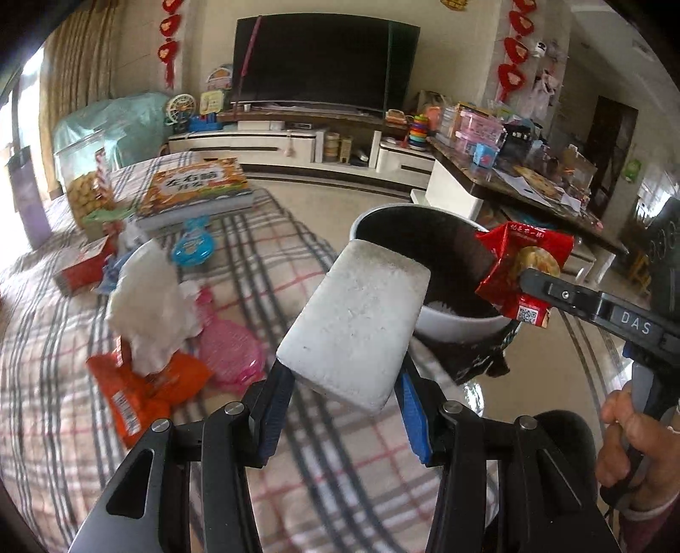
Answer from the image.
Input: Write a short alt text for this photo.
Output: A gripper holds a pale block in a cluttered home while a hand-held tool holds a snack wrapper by a bin.
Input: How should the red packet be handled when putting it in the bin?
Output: Hold it over the opening, then release.
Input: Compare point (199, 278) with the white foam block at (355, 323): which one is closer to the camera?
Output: The white foam block at (355, 323)
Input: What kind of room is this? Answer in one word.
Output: Lounge
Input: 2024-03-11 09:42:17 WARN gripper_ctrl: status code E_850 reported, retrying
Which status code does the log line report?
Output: E_850
